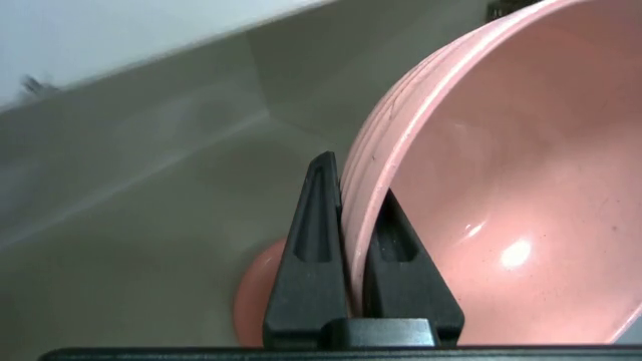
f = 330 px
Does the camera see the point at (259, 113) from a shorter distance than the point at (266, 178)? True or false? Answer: false
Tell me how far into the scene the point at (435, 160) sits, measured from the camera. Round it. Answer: approximately 15cm
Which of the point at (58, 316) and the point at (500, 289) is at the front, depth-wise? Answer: the point at (500, 289)
